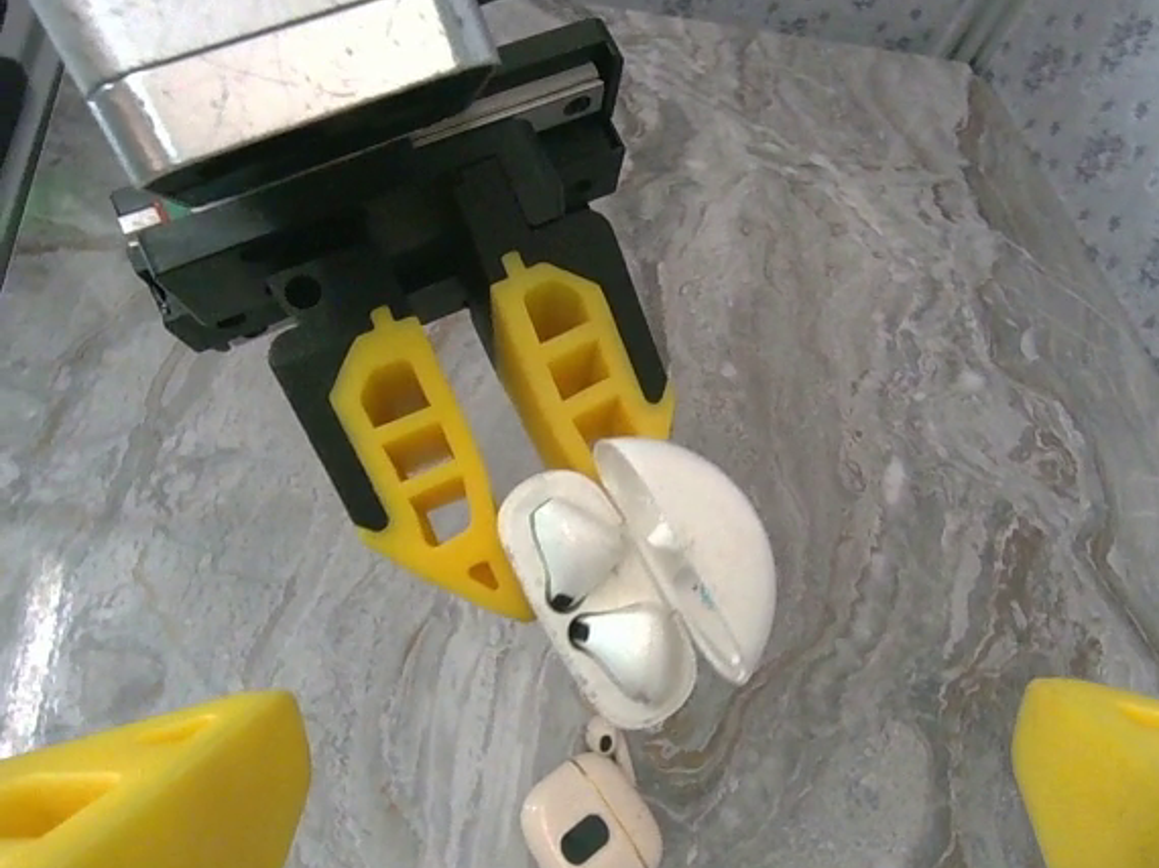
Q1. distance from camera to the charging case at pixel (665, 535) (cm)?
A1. It's 13.2 cm away.

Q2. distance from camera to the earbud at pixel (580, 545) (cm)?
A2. It's 13.6 cm away.

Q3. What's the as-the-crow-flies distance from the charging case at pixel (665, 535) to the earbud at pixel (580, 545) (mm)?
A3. 15 mm or so.

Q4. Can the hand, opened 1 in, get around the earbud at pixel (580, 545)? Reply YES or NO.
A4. YES

